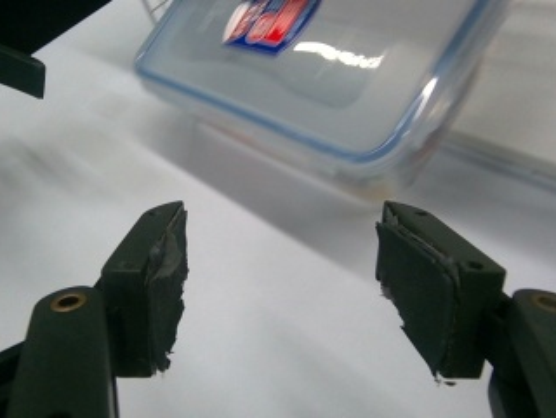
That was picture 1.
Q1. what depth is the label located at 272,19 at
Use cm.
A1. Looks like 20.5 centimetres.

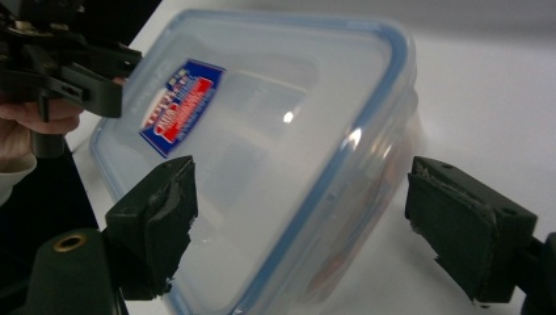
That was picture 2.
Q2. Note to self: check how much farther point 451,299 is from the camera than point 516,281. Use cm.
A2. 5.2 centimetres more distance.

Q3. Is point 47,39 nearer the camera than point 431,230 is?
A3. no

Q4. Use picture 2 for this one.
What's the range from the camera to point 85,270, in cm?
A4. That's 5.3 centimetres.

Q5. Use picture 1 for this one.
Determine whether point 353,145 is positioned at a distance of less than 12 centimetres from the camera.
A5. no

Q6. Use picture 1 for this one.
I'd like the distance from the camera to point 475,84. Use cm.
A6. About 24.2 centimetres from the camera.

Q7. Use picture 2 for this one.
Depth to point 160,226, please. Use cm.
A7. 6.7 centimetres or so.

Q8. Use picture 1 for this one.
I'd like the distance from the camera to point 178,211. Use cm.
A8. The depth is 9.3 centimetres.

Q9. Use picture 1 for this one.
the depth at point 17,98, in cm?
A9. Approximately 38.0 centimetres.

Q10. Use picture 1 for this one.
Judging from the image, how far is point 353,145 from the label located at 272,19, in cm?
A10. I'd say 9.0 centimetres.

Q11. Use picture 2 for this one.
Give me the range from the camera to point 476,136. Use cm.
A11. Estimated at 13.2 centimetres.

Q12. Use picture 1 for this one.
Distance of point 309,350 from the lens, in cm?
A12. Close to 18.2 centimetres.

